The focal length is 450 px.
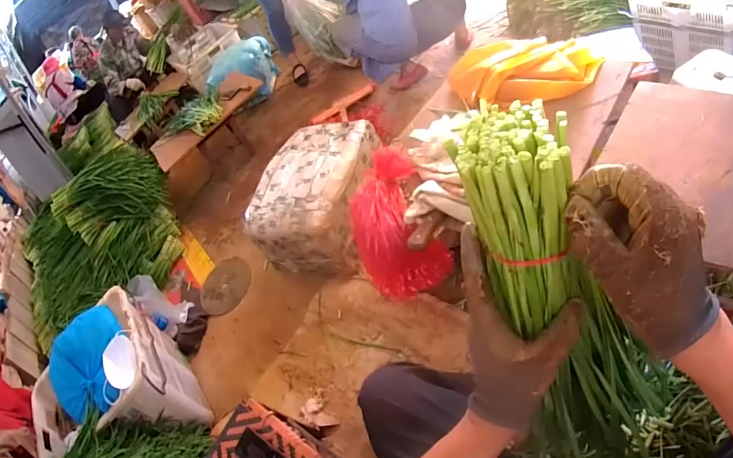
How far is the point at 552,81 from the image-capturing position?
901mm

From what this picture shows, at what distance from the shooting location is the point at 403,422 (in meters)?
0.586

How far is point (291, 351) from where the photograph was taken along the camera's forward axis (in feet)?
4.388

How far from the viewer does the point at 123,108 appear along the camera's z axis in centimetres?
287.9

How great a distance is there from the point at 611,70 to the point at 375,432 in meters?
0.937

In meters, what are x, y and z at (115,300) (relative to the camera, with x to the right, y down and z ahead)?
(-0.837, 0.254, 1.305)

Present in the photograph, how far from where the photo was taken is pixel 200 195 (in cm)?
212.5

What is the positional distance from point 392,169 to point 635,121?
0.509 meters

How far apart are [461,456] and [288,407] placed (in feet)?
3.204

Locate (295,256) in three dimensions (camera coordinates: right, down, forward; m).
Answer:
(-0.223, 0.086, 1.395)

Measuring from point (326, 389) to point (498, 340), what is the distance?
96.9cm

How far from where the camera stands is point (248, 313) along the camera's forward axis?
1547 mm

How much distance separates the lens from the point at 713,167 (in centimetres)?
61.6

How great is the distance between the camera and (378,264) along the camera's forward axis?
979 mm

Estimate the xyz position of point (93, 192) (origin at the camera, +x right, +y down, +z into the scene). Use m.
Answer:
(-1.239, -0.099, 1.745)

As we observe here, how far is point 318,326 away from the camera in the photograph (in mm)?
1355

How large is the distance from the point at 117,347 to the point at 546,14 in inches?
73.27

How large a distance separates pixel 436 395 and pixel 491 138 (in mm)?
435
